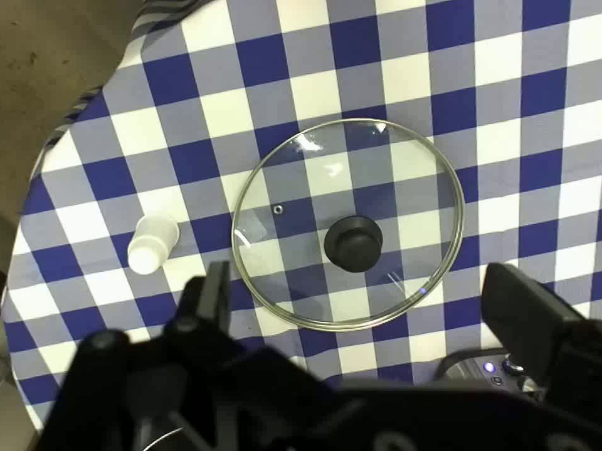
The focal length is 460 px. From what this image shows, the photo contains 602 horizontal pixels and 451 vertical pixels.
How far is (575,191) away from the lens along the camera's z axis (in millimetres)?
513

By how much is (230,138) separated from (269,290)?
179mm

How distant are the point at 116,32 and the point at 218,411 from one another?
114.5cm

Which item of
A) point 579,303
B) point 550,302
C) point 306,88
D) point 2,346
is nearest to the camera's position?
point 550,302

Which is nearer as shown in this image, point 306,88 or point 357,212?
point 306,88

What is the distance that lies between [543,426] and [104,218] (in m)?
0.469

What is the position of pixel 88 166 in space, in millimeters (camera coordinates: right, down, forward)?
(-215, -59, 452)

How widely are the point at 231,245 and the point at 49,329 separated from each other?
236mm

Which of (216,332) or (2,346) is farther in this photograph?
(2,346)

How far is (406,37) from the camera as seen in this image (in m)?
0.432

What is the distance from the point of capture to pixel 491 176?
1.626ft

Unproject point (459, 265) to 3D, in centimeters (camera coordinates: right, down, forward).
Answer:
(17.9, 4.5, 53.5)

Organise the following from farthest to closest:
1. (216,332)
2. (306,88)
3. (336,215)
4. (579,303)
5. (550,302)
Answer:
(579,303) → (336,215) → (306,88) → (550,302) → (216,332)

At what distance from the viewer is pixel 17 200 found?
118.4 cm

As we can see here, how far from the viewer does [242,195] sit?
18.67 inches

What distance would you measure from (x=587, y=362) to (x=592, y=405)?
15 mm

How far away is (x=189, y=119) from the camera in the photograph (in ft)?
1.454

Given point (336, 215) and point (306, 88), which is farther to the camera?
point (336, 215)

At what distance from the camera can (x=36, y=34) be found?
102.9 cm

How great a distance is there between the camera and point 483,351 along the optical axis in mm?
577

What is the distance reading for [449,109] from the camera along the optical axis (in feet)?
1.519

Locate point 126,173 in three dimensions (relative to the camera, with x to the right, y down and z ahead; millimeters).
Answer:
(-178, -53, 459)

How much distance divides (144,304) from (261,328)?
0.139m
